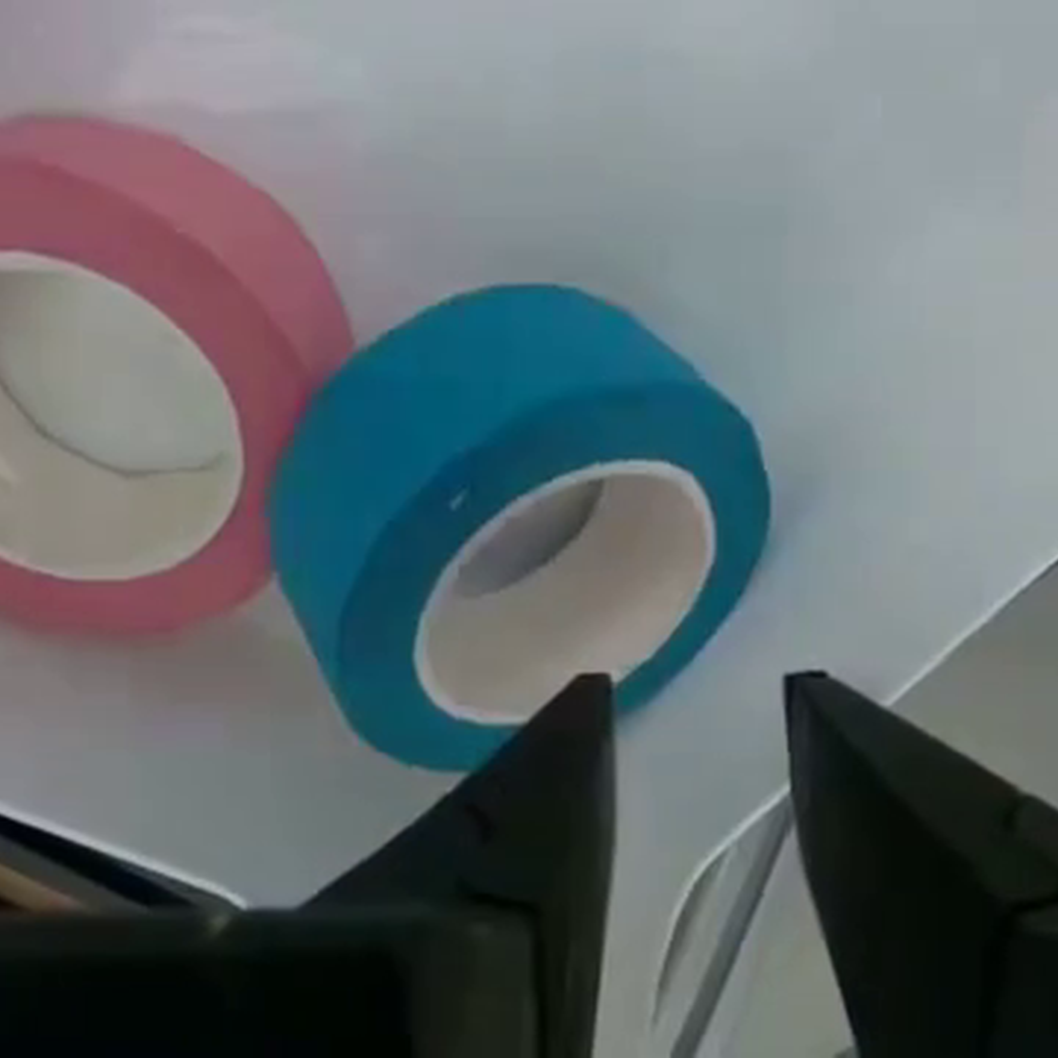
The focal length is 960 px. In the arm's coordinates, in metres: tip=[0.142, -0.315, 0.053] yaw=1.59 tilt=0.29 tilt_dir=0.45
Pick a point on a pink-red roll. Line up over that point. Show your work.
Pink-red roll: pixel (86, 192)
Where the gripper would land: (653, 553)
Gap right in the picture ~ -0.062 m
Gap up in the picture ~ 0.051 m
Picture right, in the arm's axes = (cos(yaw), sin(yaw)) = (cos(1.59), sin(1.59)) = (-0.019, 1.000)
Picture up, in the arm's axes = (-sin(yaw), cos(yaw)) = (-1.000, -0.019)
Move = gap right * picture right + gap up * picture up = -0.062 * (-0.019, 1.000) + 0.051 * (-1.000, -0.019) = (-0.050, -0.063) m
Target = tip + move = (0.142, -0.315) + (-0.050, -0.063) = (0.092, -0.378) m
Length of the move = sqrt((-0.050)**2 + (-0.063)**2) = 0.080 m
Already lined up (within 0.02 m)? 0.080 >= 0.02, so no
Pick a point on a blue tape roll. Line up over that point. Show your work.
Blue tape roll: pixel (518, 398)
Where the gripper would land: (653, 553)
Gap right in the picture ~ -0.017 m
Gap up in the picture ~ 0.031 m
Picture right, in the arm's axes = (cos(yaw), sin(yaw)) = (cos(1.59), sin(1.59)) = (-0.019, 1.000)
Picture up, in the arm's axes = (-sin(yaw), cos(yaw)) = (-1.000, -0.019)
Move = gap right * picture right + gap up * picture up = -0.017 * (-0.019, 1.000) + 0.031 * (-1.000, -0.019) = (-0.031, -0.018) m
Target = tip + move = (0.142, -0.315) + (-0.031, -0.018) = (0.111, -0.333) m
Length of the move = sqrt((-0.031)**2 + (-0.018)**2) = 0.036 m
Already lined up (within 0.02 m)? 0.036 >= 0.02, so no
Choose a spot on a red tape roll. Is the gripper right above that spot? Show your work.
Red tape roll: pixel (60, 333)
Where the gripper would land: (653, 553)
Gap right in the picture ~ -0.072 m
Gap up in the picture ~ 0.033 m
Picture right, in the arm's axes = (cos(yaw), sin(yaw)) = (cos(1.59), sin(1.59)) = (-0.019, 1.000)
Picture up, in the arm's axes = (-sin(yaw), cos(yaw)) = (-1.000, -0.019)
Move = gap right * picture right + gap up * picture up = -0.072 * (-0.019, 1.000) + 0.033 * (-1.000, -0.019) = (-0.032, -0.073) m
Target = tip + move = (0.142, -0.315) + (-0.032, -0.073) = (0.110, -0.388) m
Length of the move = sqrt((-0.032)**2 + (-0.073)**2) = 0.080 m
Lined up (within 0.02 m)? 0.080 >= 0.02, so no
